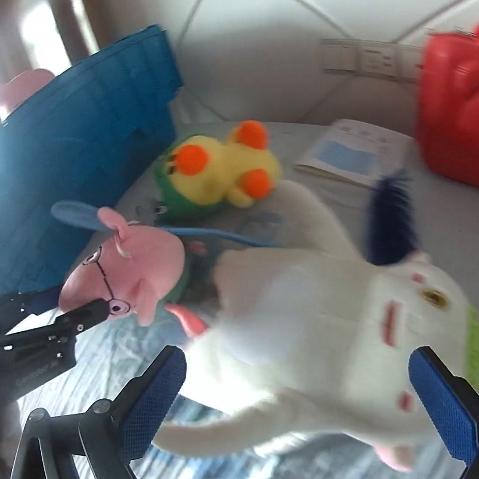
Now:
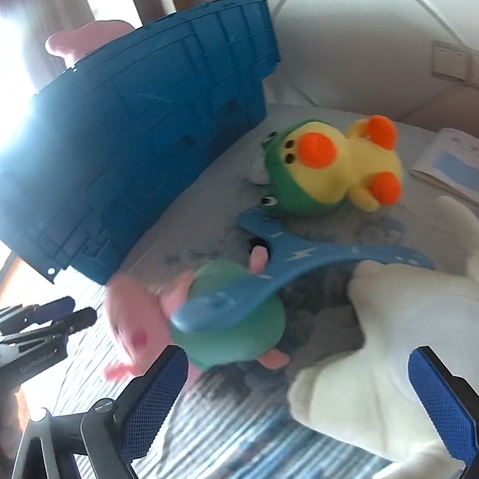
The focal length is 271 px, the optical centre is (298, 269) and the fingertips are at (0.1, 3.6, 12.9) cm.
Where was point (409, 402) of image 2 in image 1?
[236, 361]
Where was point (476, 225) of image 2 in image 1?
[312, 201]
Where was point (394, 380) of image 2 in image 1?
[227, 346]
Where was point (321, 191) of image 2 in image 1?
[198, 195]
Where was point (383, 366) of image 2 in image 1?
[221, 337]
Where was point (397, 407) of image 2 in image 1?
[228, 368]
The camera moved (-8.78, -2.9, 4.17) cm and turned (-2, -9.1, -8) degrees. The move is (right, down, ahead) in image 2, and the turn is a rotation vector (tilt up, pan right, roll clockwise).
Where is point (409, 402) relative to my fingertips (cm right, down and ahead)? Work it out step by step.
In image 1: (236, 361)
Lens distortion: too large to triangulate
Depth by eye ~ 13.7 cm
Right of the camera ~ 6.6 cm
Down from the camera ~ 7.8 cm
From the fingertips = (right, down, depth) - fingertips = (6.6, 7.8, 13.7) - (0.1, 3.6, 12.9) = (6.5, 4.2, 0.8) cm
Would the fingertips close on that exact spot? no
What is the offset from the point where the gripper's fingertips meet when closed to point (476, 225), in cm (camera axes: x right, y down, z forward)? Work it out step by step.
In image 1: (312, 201)
Lens distortion: too large to triangulate
Depth by eye ~ 18.2 cm
Right of the camera ~ 14.3 cm
Down from the camera ~ -3.6 cm
From the fingertips = (right, down, depth) - fingertips = (14.3, -3.6, 18.2) - (0.1, 3.6, 12.9) = (14.2, -7.2, 5.3) cm
Would the fingertips close on that exact spot? no
